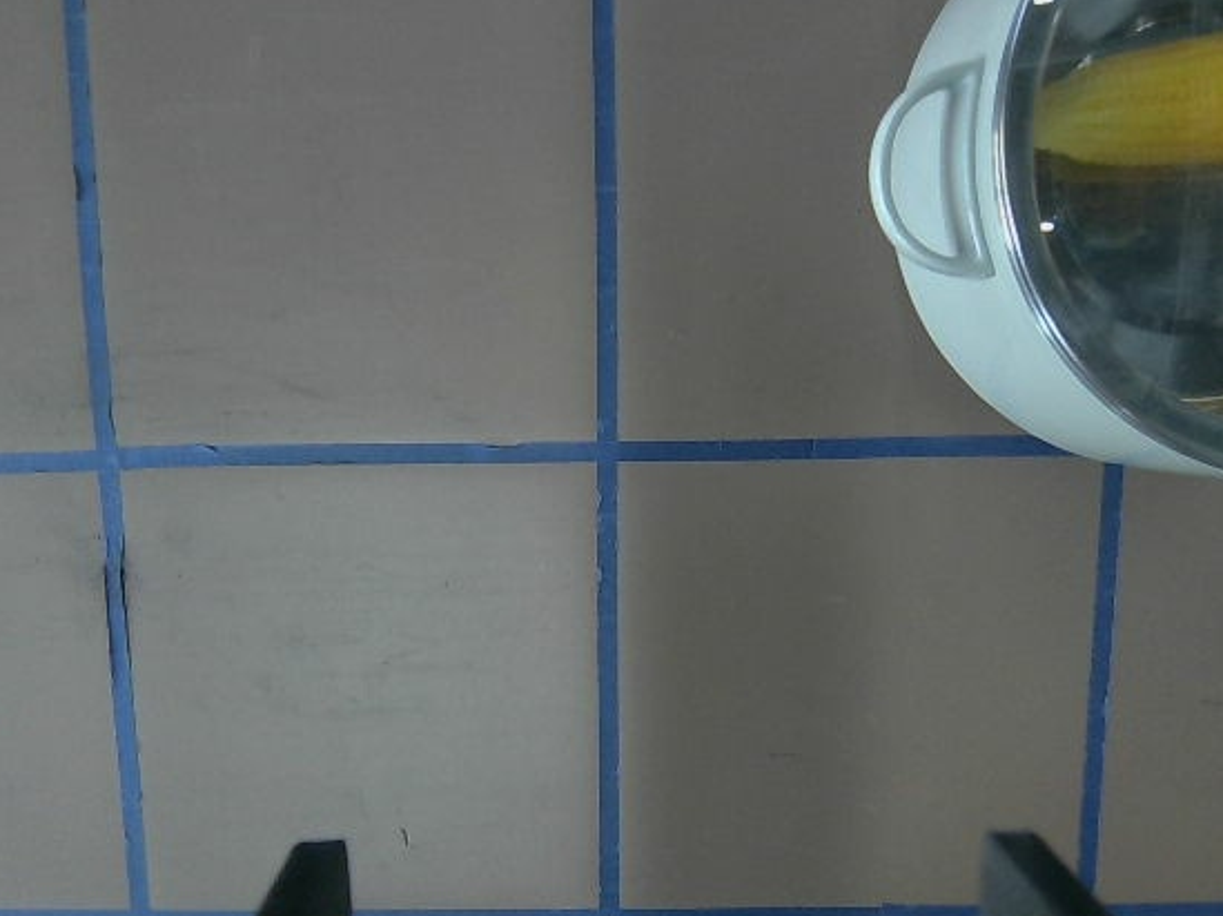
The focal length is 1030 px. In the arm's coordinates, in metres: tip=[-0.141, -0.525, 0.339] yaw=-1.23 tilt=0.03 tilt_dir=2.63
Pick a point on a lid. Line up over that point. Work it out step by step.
Lid: at (1141, 85)
Where the gripper would land: (618, 521)
Error right in the image ≈ 0.193 m
Error up in the image ≈ 0.178 m
Image right, in the arm's axes = (cos(yaw), sin(yaw)) = (cos(-1.23), sin(-1.23)) = (0.334, -0.942)
Image up, in the arm's axes = (-sin(yaw), cos(yaw)) = (0.942, 0.334)
Move = error right · image right + error up · image up = 0.193 · (0.334, -0.942) + 0.178 · (0.942, 0.334) = (0.232, -0.122) m
New position = tip + move = (-0.141, -0.525) + (0.232, -0.122) = (0.091, -0.647) m
Distance to move = √(0.232² + (-0.122)²) = 0.262 m
Lined up before the move (within 0.02 m)? 0.262 ≥ 0.02, so no
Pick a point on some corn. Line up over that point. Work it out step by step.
Corn: at (1197, 101)
Where the gripper would land: (618, 521)
Error right in the image ≈ 0.213 m
Error up in the image ≈ 0.172 m
Image right, in the arm's axes = (cos(yaw), sin(yaw)) = (cos(-1.23), sin(-1.23)) = (0.334, -0.942)
Image up, in the arm's axes = (-sin(yaw), cos(yaw)) = (0.942, 0.334)
Move = error right · image right + error up · image up = 0.213 · (0.334, -0.942) + 0.172 · (0.942, 0.334) = (0.233, -0.143) m
New position = tip + move = (-0.141, -0.525) + (0.233, -0.143) = (0.092, -0.668) m
Distance to move = √(0.233² + (-0.143)²) = 0.273 m
Lined up before the move (within 0.02 m)? 0.273 ≥ 0.02, so no
